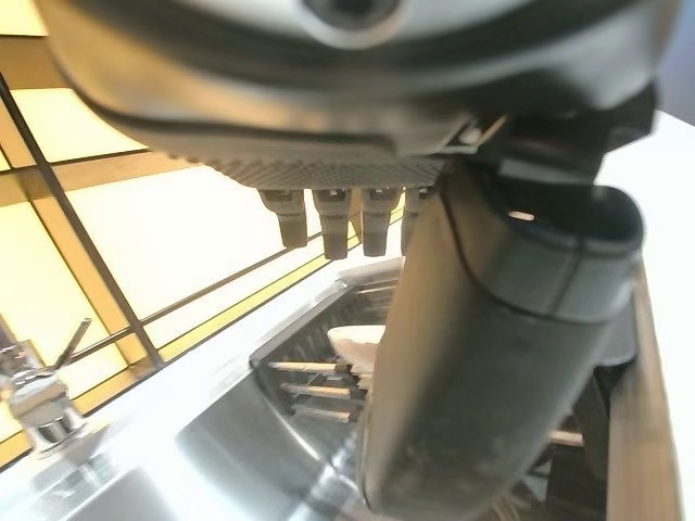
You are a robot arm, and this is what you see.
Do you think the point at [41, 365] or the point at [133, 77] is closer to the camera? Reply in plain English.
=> That would be the point at [133, 77].
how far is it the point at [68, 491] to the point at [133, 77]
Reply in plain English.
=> 37 centimetres
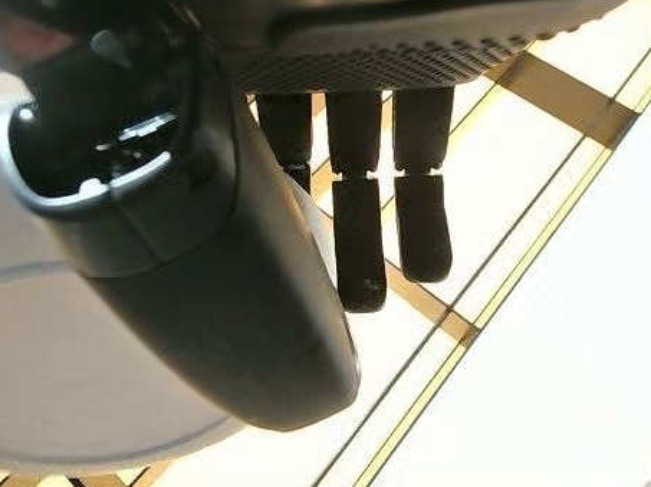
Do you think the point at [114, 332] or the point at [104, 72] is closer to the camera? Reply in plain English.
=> That would be the point at [104, 72].
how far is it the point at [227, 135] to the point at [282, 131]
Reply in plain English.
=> 8 centimetres
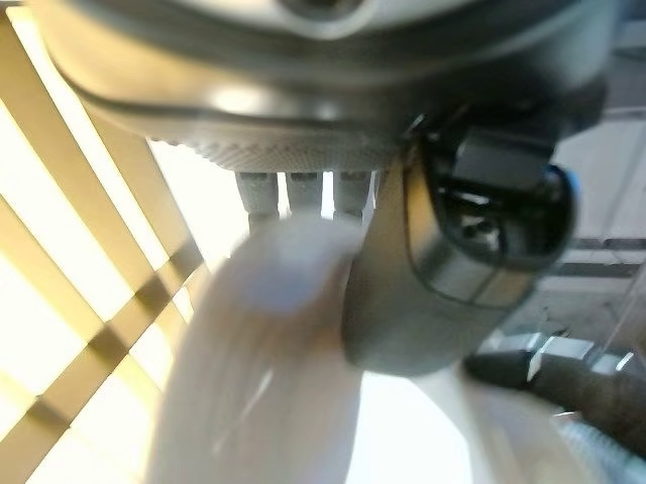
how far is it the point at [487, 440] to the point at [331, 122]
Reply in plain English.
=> 14 centimetres
